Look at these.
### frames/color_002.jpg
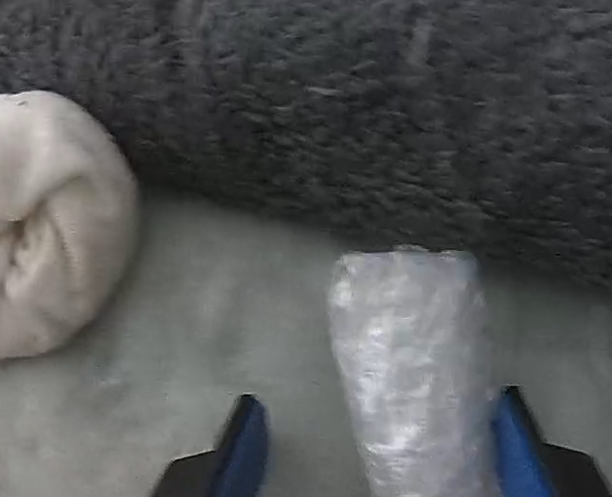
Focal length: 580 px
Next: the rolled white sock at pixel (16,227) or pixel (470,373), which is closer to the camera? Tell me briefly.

Closer: pixel (470,373)

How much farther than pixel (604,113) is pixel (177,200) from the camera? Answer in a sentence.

It's 6.3 cm farther away.

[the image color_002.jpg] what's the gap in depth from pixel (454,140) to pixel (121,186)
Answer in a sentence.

The gap is 2.5 cm.

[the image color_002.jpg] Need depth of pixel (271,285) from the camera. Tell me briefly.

Approximately 15.1 cm.

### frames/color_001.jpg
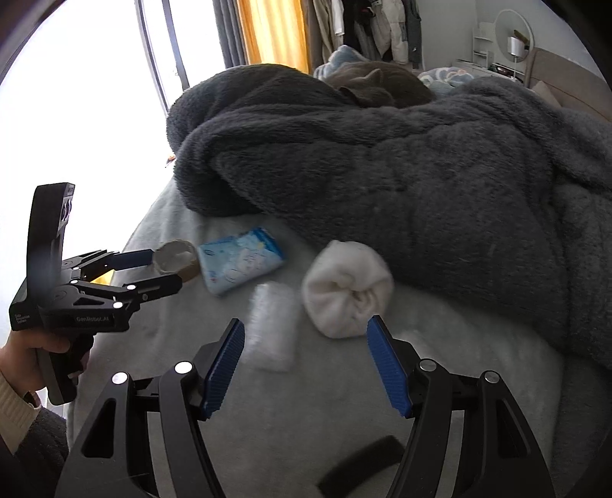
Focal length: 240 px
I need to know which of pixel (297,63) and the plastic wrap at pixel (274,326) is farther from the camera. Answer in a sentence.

Pixel (297,63) is farther.

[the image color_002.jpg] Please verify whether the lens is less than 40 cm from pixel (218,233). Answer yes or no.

yes

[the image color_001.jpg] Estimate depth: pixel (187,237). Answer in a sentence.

It's about 25.2 cm away.

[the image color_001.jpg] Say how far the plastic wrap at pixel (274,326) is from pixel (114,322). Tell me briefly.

Somewhere around 11.2 cm.

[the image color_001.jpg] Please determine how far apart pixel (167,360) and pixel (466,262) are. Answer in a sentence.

My estimate is 23.9 cm.

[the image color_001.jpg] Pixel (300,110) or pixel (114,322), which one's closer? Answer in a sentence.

That's pixel (114,322).

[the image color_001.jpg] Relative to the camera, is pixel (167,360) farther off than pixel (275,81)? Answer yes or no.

no

